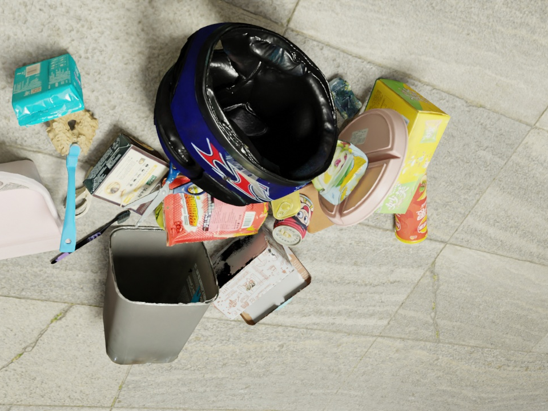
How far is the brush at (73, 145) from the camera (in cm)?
86.4
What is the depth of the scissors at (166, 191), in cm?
91.3
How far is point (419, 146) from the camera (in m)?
0.955
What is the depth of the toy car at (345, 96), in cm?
97.5
